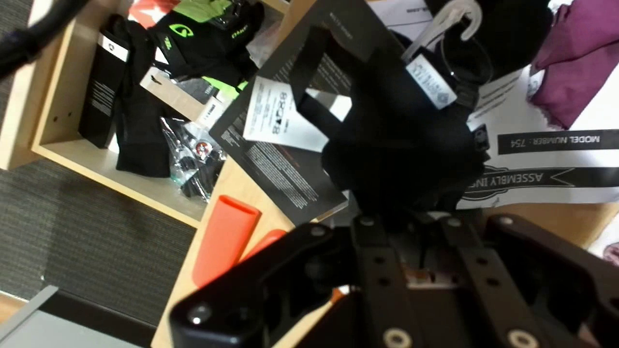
* **foreground pick, pixel x=54, y=192 vs pixel x=570, y=122:** pixel x=570, y=122
* **nearer item, pixel x=11, y=146 vs pixel x=450, y=304:** pixel x=450, y=304
* **lens-to-drawer seen at x=29, y=111 distance:** 458 millimetres
* **range to pixel x=285, y=315:** 110 millimetres
* **distance from camera to pixel x=565, y=101:** 328 millimetres
* **camera-to-pixel x=524, y=126 distance:** 335 millimetres
